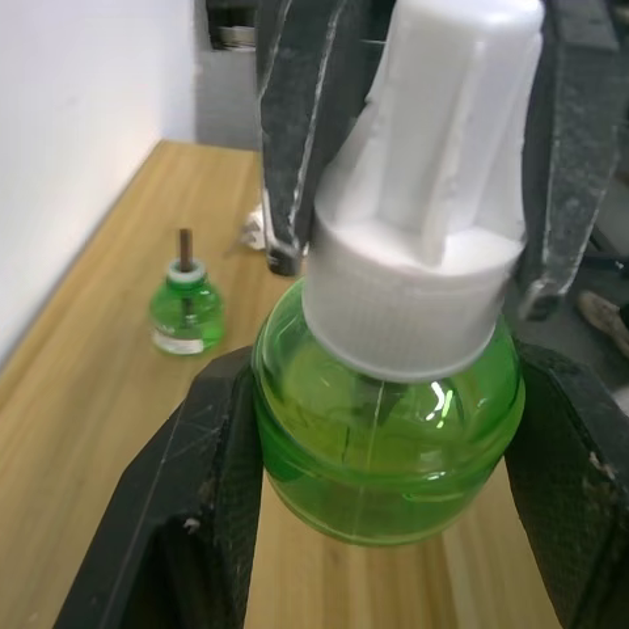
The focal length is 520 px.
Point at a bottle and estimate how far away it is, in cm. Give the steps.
Position in the image: (186, 307)
Edges: (155, 295), (215, 289)
Apparent size = √((215 - 155)² + (295 - 289)²) = 60 px
Actual size ≈ 3.3 cm
Depth = focal length · actual size / apparent size = 520 · 3.3 / 60 = 28.6 cm
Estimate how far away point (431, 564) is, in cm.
23.3
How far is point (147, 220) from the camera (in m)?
0.430
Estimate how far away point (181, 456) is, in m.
0.064
